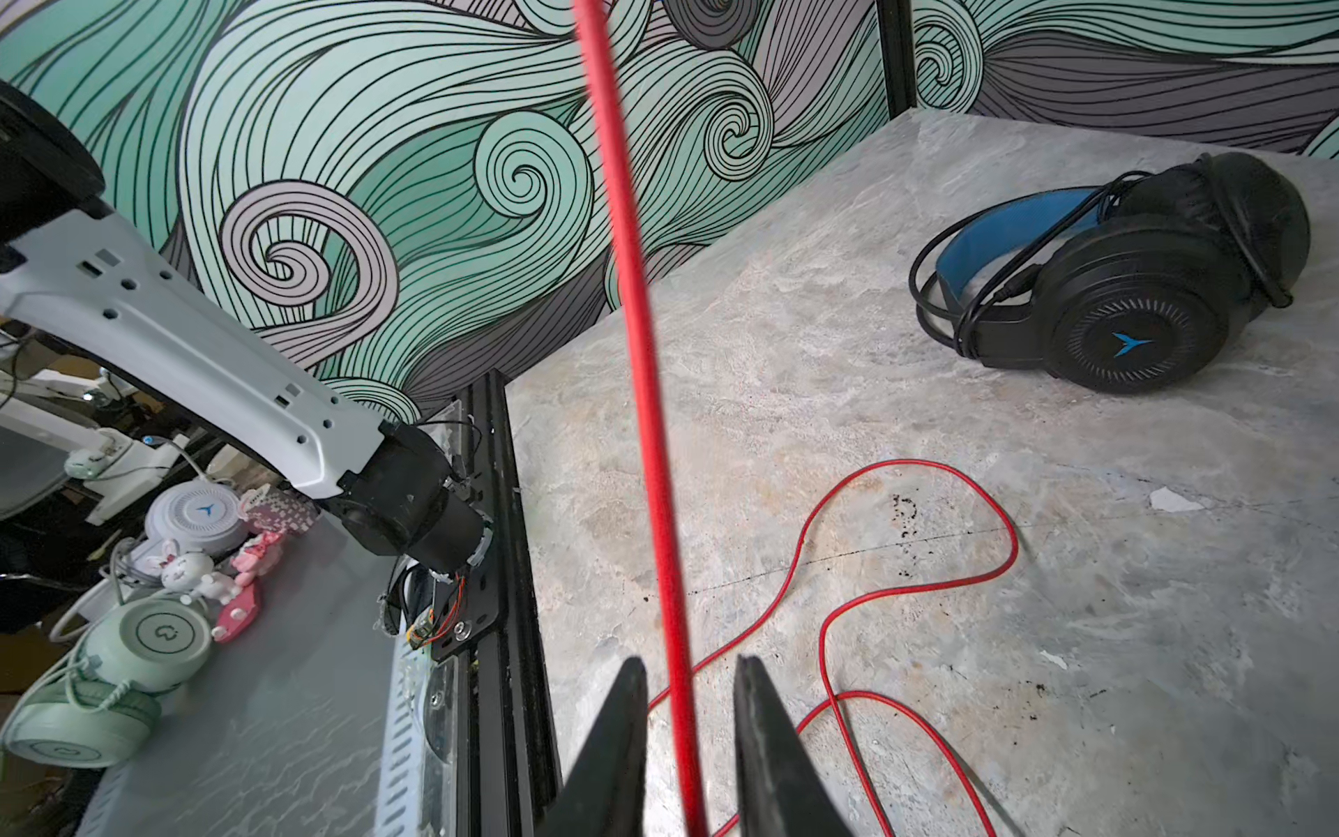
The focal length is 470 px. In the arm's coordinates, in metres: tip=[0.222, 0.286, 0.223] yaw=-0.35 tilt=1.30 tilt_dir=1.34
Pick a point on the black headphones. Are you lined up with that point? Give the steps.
Black headphones: at (1188, 248)
Where the gripper would land, going straight down: (847, 832)
Gap right in the image ≈ 0.247 m
Gap up in the image ≈ 0.205 m
Image right, in the arm's axes = (cos(yaw), sin(yaw)) = (cos(-0.35), sin(-0.35)) = (0.939, -0.343)
Image up, in the arm's axes = (-sin(yaw), cos(yaw)) = (0.343, 0.939)
Move = gap right × image right + gap up × image up = 0.247 × (0.939, -0.343) + 0.205 × (0.343, 0.939) = (0.302, 0.108) m
Target = tip + move = (0.222, 0.286) + (0.302, 0.108) = (0.524, 0.394) m
Length of the move = √(0.302² + 0.108²) = 0.321 m
Lined up (within 0.02 m)? 0.321 ≥ 0.02, so no
